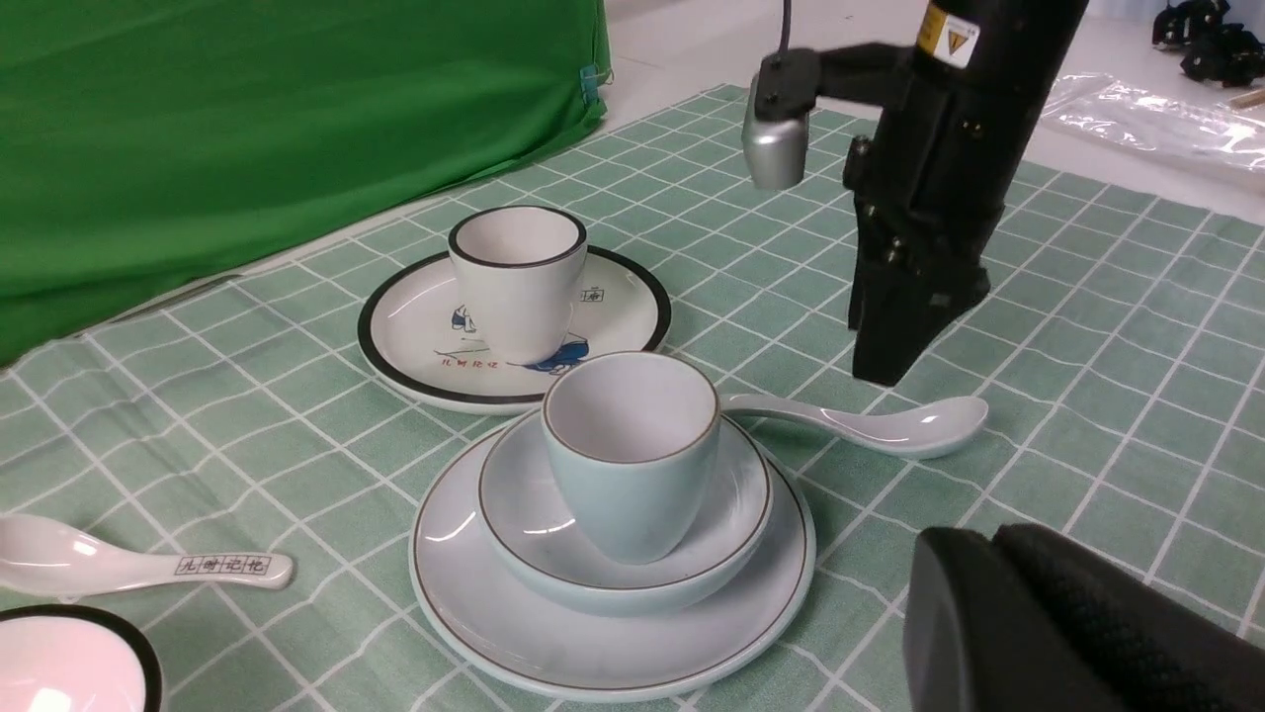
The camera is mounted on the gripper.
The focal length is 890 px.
range to the white black-rimmed cup located at (520, 243):
52 centimetres.
the white black-rimmed cup located at (520, 243) physical width:
7 centimetres.
the small handleless pale blue cup located at (630, 408) range from camera:
40 centimetres.
the white black-rimmed cup located at (520, 243) / the small handleless pale blue cup located at (630, 408) distance:
17 centimetres.
grip width for the small handleless pale blue cup located at (630, 408):
7 centimetres.
